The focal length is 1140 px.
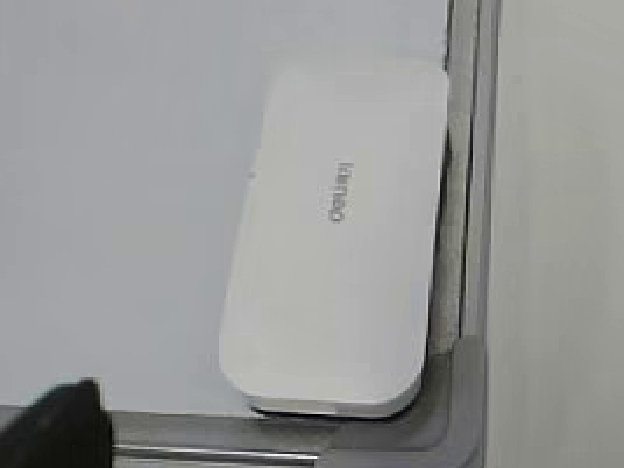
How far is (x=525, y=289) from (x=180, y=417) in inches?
4.68

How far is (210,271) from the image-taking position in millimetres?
392

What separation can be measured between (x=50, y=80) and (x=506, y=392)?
8.44 inches

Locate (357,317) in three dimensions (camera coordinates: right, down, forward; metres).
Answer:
(0.014, 0.025, 0.346)

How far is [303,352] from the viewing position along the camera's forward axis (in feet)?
1.125

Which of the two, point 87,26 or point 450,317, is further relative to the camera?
point 87,26

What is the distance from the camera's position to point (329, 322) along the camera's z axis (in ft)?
1.137

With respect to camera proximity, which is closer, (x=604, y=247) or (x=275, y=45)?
(x=604, y=247)

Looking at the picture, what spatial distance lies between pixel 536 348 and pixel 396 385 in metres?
0.058

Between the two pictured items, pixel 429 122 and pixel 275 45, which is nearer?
pixel 429 122

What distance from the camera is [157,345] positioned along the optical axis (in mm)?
378

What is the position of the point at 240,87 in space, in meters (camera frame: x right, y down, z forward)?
(-0.027, -0.056, 0.435)

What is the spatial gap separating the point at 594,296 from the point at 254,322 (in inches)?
4.45

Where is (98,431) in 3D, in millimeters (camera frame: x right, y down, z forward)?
(-21, 20, 118)

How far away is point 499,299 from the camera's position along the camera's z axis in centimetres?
37.6

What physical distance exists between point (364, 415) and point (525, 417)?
0.053 m

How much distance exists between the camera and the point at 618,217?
38.7 cm

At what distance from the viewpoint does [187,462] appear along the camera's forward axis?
1.163 ft

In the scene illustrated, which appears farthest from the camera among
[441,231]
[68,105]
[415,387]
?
[68,105]

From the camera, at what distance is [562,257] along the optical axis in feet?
1.252

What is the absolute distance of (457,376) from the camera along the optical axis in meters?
0.351

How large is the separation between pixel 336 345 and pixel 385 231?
42mm

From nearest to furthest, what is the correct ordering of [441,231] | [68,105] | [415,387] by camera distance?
[415,387] < [441,231] < [68,105]
